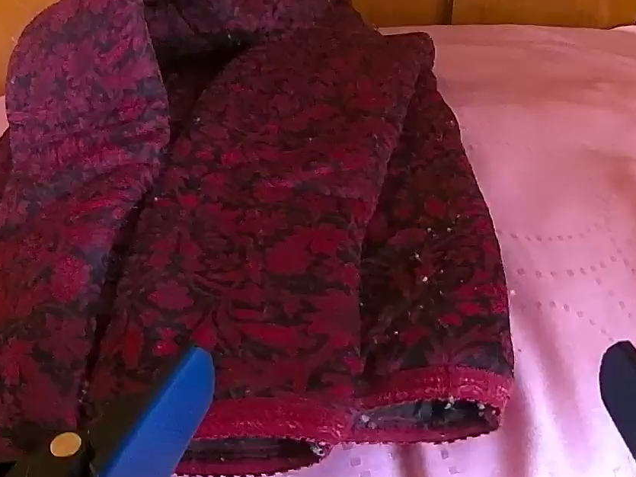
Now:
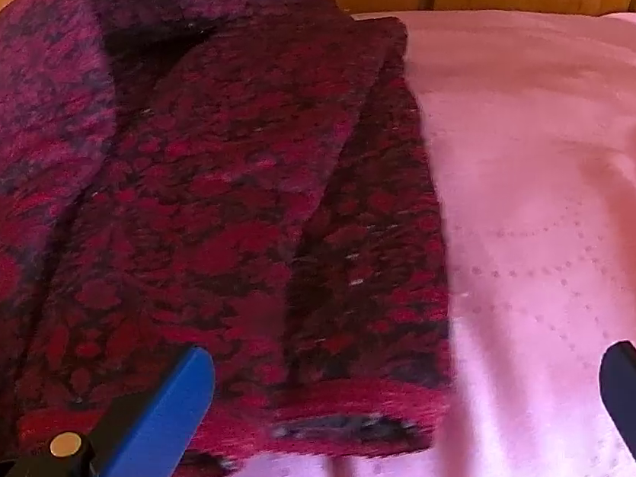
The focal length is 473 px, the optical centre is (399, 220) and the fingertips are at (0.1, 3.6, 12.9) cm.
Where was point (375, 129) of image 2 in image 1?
[417, 140]
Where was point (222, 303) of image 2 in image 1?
[301, 301]
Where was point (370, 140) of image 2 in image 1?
[415, 151]
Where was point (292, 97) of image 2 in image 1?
[338, 109]
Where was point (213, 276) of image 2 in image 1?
[289, 276]
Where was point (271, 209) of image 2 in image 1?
[335, 214]
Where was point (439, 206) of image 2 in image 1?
[488, 212]
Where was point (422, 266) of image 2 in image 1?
[481, 265]
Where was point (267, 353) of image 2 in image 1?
[348, 347]
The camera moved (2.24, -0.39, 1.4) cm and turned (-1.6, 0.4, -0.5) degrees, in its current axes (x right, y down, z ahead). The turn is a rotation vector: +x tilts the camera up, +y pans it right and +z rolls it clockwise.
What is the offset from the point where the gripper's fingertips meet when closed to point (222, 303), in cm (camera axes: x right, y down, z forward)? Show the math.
In image 1: (301, 301)
Lens distortion: too large to triangulate
Depth ≈ 14.5 cm
Right of the camera ≈ -5.8 cm
Down from the camera ≈ 2.7 cm
Offset = (right, down, depth) - fingertips = (-5.8, 2.7, 14.5) - (0.1, 3.6, 12.9) = (-5.9, -0.9, 1.6) cm
Would closing now pinch that exact spot? no
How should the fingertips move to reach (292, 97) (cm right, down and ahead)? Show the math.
In image 1: (338, 109)
Lens distortion: too large to triangulate
Depth ≈ 24.0 cm
Right of the camera ≈ -5.7 cm
Down from the camera ≈ -6.5 cm
Offset = (right, down, depth) - fingertips = (-5.7, -6.5, 24.0) - (0.1, 3.6, 12.9) = (-5.8, -10.1, 11.1) cm
Would closing now pinch that exact spot? no
